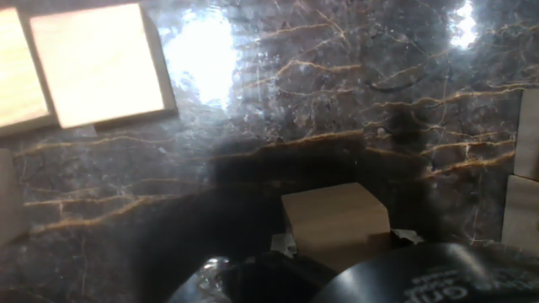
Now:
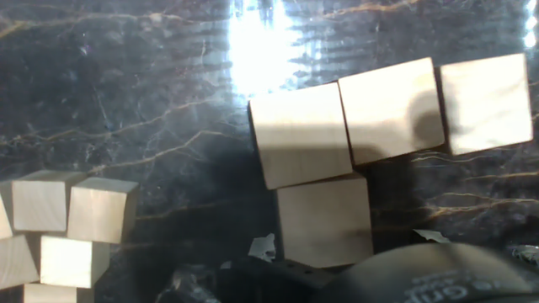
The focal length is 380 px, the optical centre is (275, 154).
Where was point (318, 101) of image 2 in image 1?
out of view
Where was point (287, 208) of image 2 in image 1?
out of view
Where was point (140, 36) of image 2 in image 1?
out of view
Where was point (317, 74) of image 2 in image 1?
out of view
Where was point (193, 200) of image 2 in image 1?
out of view
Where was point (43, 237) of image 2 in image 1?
out of view
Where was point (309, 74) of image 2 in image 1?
out of view
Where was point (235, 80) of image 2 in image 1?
out of view
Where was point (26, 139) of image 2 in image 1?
out of view
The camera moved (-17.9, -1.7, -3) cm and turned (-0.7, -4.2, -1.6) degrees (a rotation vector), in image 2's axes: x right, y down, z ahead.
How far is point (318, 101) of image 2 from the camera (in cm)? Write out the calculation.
Match in image 1: out of view, so can't triangulate
Estimated depth: about 20.1 cm
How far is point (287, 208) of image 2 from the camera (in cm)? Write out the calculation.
Match in image 1: out of view, so can't triangulate
Estimated depth: about 20.7 cm
